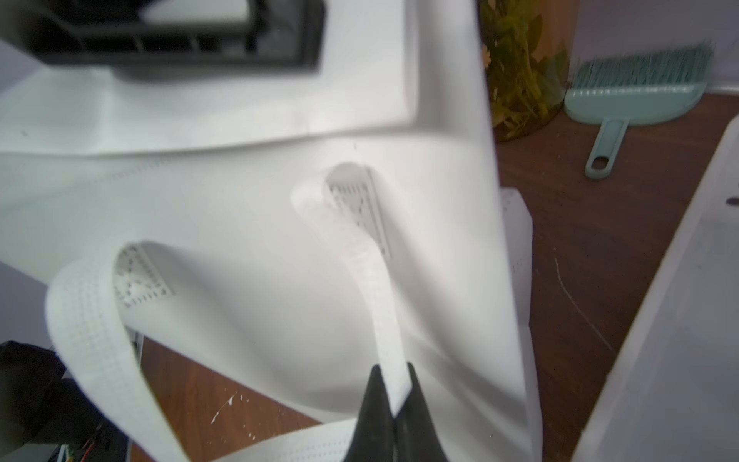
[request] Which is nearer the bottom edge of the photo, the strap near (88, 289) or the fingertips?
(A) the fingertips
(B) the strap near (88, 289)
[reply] A
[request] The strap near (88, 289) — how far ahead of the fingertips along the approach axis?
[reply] 0.9 cm
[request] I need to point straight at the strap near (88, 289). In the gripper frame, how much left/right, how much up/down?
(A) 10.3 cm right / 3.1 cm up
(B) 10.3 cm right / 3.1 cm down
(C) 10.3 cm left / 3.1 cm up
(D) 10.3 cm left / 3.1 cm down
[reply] C
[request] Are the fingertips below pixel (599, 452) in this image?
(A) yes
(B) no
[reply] B
